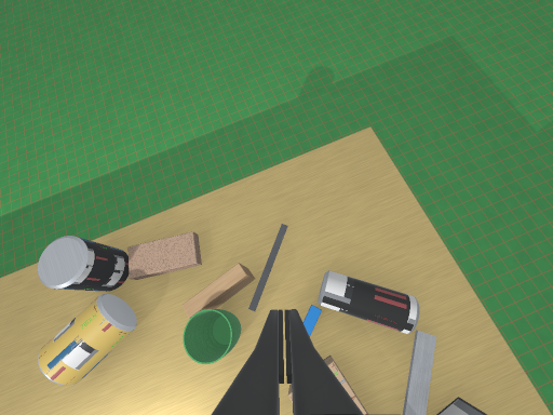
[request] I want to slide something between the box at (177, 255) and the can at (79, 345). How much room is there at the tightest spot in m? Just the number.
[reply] 0.033
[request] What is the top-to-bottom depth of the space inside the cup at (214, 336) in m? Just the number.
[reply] 0.091
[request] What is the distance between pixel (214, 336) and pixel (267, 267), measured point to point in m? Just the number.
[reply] 0.134
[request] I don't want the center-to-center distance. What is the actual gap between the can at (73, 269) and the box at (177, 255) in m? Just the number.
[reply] 0.008
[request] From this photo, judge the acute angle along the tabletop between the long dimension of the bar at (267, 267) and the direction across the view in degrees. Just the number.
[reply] 69
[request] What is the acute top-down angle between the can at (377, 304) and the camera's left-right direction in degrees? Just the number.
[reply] 18
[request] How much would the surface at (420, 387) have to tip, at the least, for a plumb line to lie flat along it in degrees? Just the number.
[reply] 90
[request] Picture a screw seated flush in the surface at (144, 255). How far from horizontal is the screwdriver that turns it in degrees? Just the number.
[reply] 90
